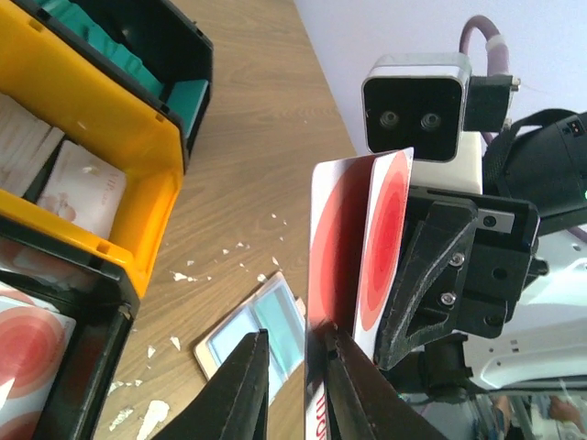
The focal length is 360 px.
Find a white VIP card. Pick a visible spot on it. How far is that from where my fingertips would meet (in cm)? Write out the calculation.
Where the fingertips would meet: at (295, 352), depth ≈ 9.5 cm
White VIP card: at (84, 188), depth ≈ 27.5 cm
Ahead = object depth − fingertip depth = 27.5 − 9.5 = 18.0 cm
Right of the fingertips ≈ -16.1 cm
Down from the fingertips ≈ -6.2 cm
Distance = √(ahead² + right² + down²) = √(18.0² + (-16.1)² + (-6.2)²) = 24.9 cm
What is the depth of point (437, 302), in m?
0.168
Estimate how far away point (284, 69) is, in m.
0.613
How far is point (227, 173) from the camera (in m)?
0.427
